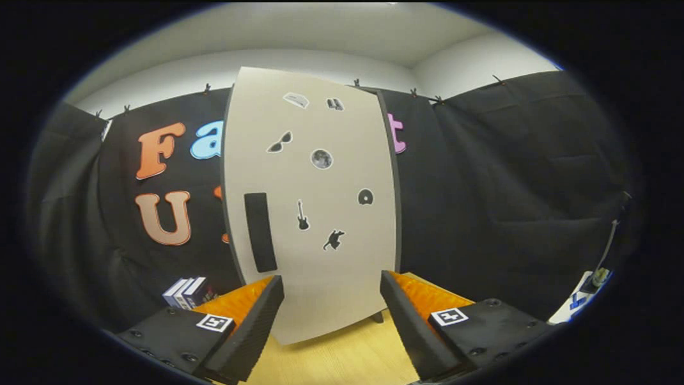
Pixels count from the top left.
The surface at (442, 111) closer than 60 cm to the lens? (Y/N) N.
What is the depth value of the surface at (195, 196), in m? Somewhere near 0.751 m.
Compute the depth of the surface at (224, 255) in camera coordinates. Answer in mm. Its depth is about 771 mm.
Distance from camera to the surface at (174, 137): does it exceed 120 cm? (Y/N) N.
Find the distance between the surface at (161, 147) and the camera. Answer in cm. Maybe 71.6 cm.
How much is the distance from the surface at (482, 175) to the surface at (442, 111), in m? ~0.546 m
